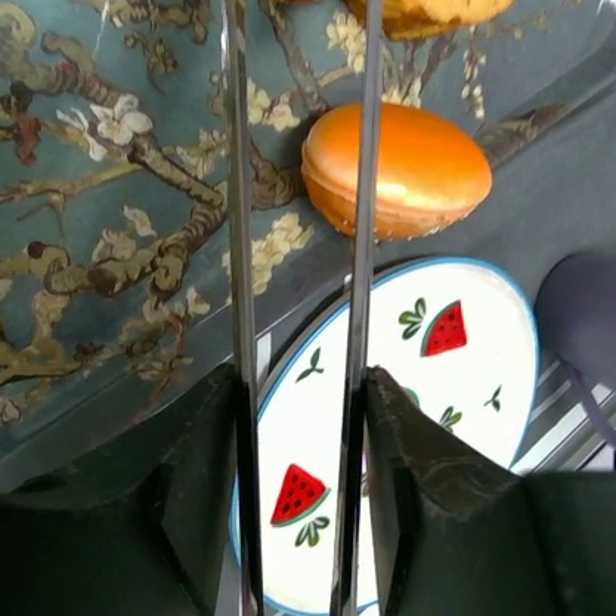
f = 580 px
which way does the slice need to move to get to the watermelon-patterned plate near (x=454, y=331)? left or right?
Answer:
right
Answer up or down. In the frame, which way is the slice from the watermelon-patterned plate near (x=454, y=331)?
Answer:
down
